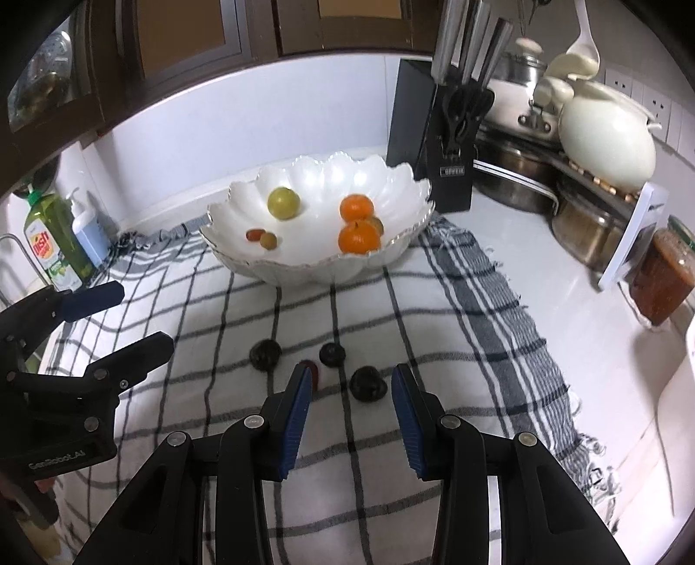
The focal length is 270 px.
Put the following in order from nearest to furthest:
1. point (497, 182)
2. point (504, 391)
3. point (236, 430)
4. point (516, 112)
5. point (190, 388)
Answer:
point (236, 430) < point (504, 391) < point (190, 388) < point (516, 112) < point (497, 182)

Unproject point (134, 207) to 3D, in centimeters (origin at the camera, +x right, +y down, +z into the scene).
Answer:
(-43.0, -18.2, 37.7)

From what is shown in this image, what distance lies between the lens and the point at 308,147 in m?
0.42

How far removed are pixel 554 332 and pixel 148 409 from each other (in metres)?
0.42

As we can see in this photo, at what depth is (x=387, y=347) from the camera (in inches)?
9.10

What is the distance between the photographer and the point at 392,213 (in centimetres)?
33.5

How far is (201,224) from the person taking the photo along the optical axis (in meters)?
0.41

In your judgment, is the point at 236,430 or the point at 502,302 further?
the point at 502,302

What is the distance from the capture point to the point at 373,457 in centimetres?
16.8

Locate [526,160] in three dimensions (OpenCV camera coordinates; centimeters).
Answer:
(27.3, -21.6, 31.1)

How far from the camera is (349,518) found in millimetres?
137

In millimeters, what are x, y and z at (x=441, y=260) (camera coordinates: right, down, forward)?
(106, -46, 301)

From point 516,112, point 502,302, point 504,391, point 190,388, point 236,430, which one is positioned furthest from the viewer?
point 516,112

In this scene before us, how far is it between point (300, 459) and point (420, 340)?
0.14 metres

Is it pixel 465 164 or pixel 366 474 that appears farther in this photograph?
pixel 465 164

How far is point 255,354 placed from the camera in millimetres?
213

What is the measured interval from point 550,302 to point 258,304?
0.33 metres

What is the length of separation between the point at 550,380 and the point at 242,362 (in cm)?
28.1

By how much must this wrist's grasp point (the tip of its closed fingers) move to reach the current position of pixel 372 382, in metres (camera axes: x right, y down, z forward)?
(0.014, 0.024, 0.060)

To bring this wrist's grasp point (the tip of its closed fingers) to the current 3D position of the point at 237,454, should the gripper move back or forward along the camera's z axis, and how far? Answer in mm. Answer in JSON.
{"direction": "back", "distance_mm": 69}

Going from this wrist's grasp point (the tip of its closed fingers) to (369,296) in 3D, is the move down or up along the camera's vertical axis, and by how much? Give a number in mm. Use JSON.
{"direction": "up", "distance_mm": 39}

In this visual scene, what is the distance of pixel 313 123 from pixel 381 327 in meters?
0.38

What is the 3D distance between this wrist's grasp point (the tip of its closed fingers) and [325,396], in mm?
88

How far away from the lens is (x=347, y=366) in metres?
0.22

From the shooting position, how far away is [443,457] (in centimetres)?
6.6

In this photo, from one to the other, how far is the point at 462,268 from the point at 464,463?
0.26 metres

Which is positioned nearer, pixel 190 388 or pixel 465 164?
pixel 190 388
